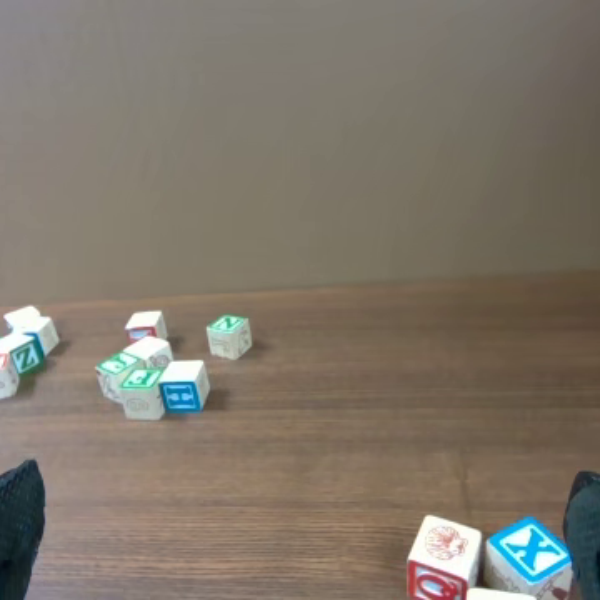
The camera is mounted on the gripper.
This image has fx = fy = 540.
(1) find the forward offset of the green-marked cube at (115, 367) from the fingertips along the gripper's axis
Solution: 0.314 meters
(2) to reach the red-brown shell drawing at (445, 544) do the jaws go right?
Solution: yes
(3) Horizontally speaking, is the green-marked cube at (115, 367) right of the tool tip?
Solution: no
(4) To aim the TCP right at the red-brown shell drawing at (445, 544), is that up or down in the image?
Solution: down
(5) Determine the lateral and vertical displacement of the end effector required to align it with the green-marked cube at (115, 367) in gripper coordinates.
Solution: left: 0.161 meters, down: 0.169 meters
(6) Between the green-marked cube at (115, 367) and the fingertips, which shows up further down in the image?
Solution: the fingertips
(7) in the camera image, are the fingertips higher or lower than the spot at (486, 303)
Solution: lower
